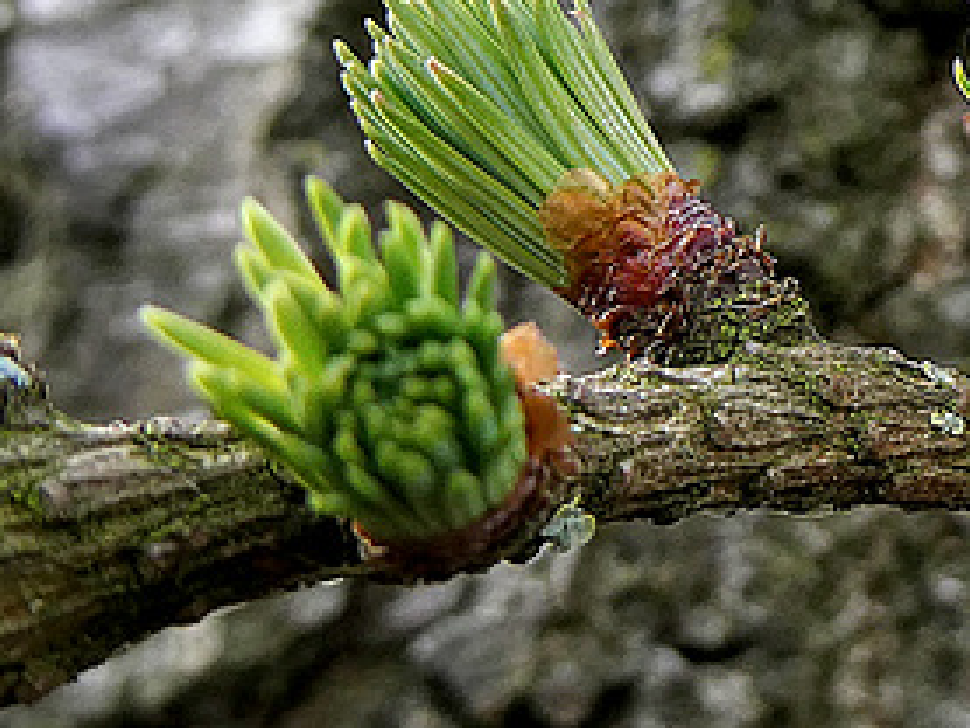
Measure the straight-line distance from the surface at (113, 572) to the new green bud at (369, 372).
0.022 m
how far between the surface at (880, 477) and the surface at (628, 292)
0.020 m
Find the distance between the surface at (880, 477) and the camera.
0.117 m
Need depth of the new green bud at (369, 372) from the camera.
0.089 m
Who's farther from the camera here, the surface at (628, 292) or the surface at (113, 572)?
the surface at (628, 292)
Say the depth of the surface at (485, 187).
0.122 m
